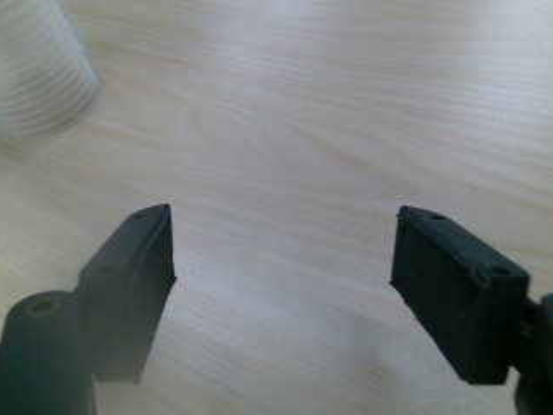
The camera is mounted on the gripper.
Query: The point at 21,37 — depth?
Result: Around 159 millimetres.
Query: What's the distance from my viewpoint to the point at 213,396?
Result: Around 121 millimetres.
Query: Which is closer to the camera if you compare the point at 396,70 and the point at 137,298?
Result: The point at 137,298.
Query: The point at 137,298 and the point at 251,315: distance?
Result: Around 69 millimetres.
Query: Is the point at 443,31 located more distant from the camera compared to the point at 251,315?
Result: Yes.
